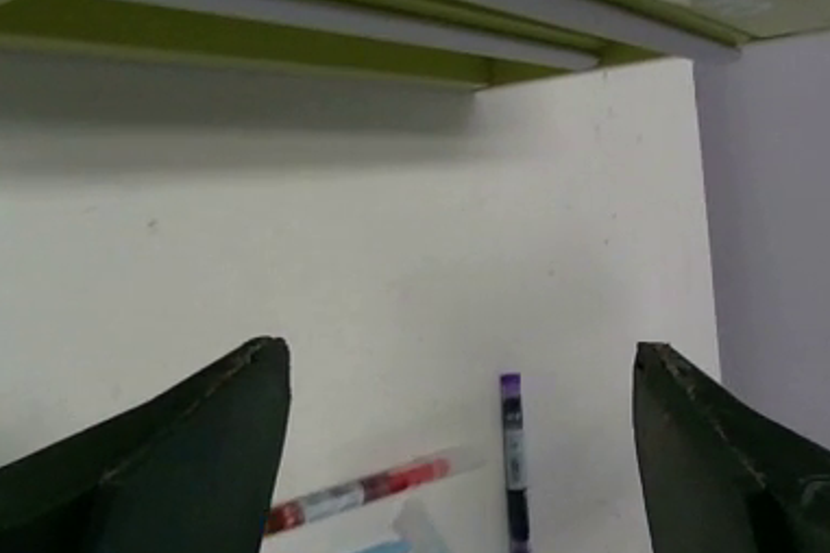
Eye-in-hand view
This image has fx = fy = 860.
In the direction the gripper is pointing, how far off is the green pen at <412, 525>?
6.6 cm forward.
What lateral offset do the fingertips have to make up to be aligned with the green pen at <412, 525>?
2.8 cm to the left, roughly.
